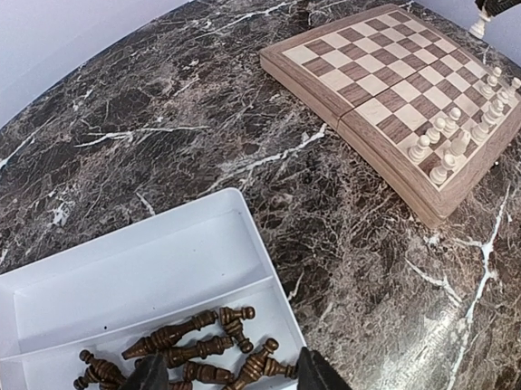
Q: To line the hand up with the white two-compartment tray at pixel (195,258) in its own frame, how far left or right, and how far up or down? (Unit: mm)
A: left: 30 / down: 66
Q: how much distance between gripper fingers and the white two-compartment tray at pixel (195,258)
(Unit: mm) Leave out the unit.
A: 178
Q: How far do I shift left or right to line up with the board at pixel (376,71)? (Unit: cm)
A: right: 17.7
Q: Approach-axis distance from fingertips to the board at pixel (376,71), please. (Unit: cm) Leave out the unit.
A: 29.5
